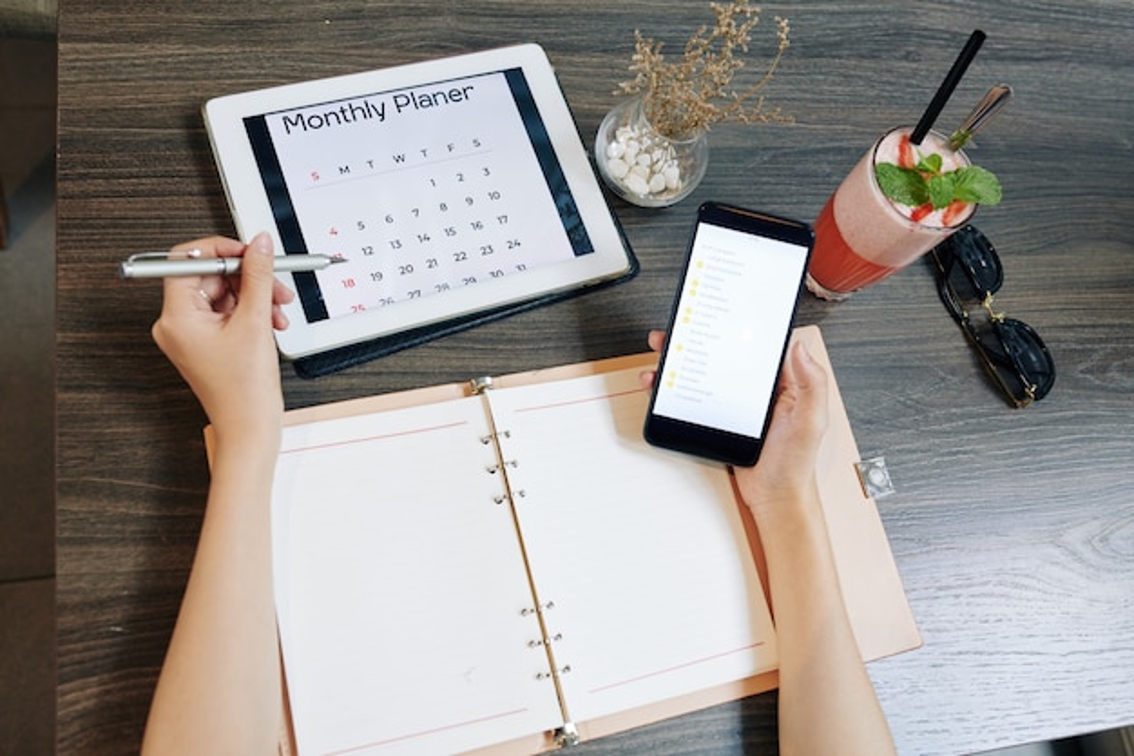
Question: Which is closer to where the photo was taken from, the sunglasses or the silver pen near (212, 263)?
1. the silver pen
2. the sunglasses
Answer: 1

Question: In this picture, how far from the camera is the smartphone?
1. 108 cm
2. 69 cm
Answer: 2

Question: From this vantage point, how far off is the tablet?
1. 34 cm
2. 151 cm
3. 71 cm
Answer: 3

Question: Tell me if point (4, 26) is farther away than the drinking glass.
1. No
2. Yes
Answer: 2

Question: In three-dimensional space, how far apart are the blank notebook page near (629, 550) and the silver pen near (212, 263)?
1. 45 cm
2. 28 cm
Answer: 2

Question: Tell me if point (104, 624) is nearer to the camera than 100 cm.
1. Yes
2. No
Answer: 1

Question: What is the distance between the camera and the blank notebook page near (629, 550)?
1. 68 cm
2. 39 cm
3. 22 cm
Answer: 1

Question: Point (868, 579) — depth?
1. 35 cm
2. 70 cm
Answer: 2

